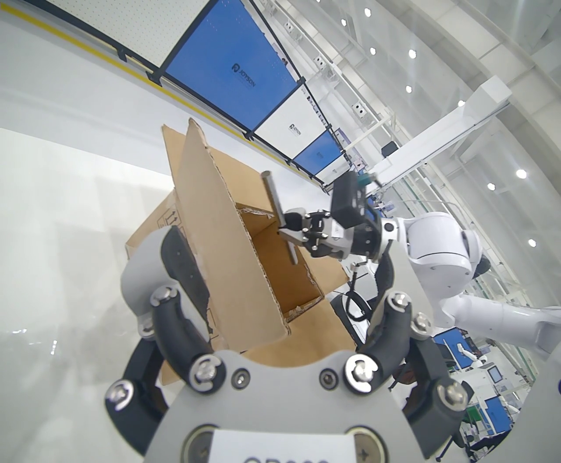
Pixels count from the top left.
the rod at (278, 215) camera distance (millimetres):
342
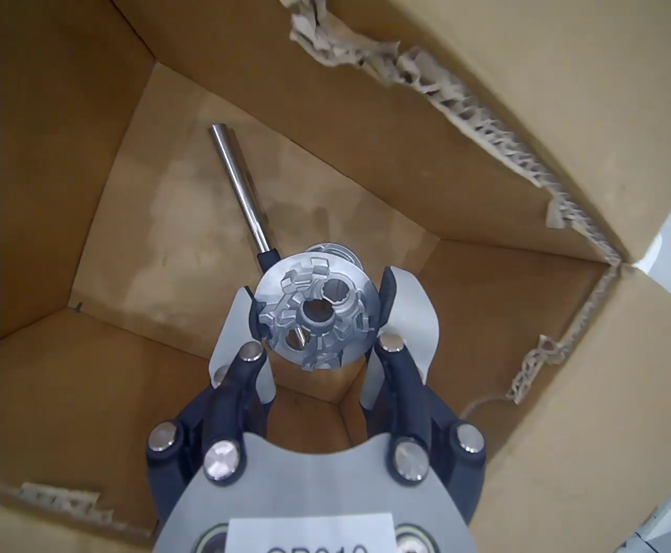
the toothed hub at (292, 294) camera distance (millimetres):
112
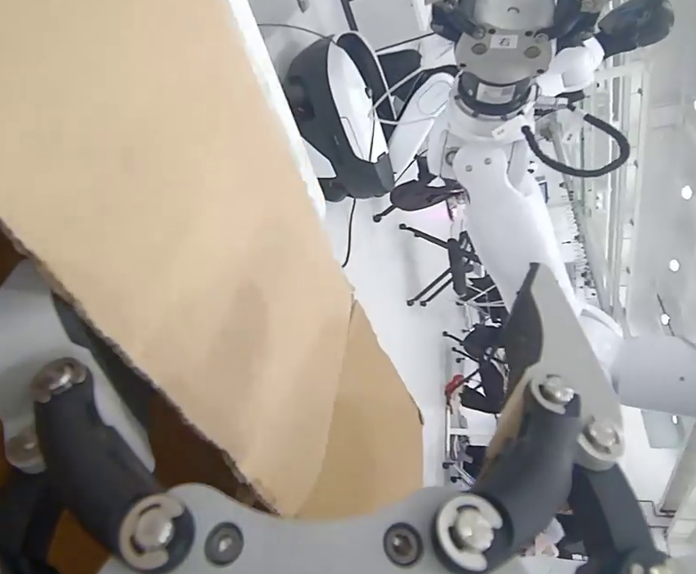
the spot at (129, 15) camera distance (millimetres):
100
